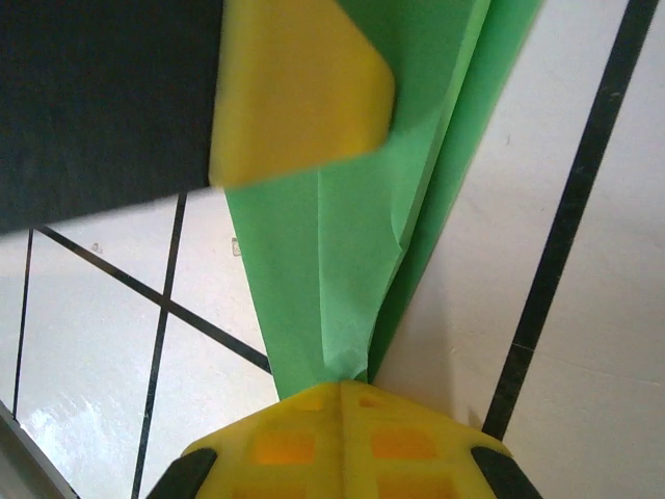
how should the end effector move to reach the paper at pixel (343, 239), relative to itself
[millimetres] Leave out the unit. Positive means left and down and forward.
0, -35, 14
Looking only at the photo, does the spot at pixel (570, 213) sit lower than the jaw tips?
no
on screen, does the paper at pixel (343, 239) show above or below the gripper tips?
above
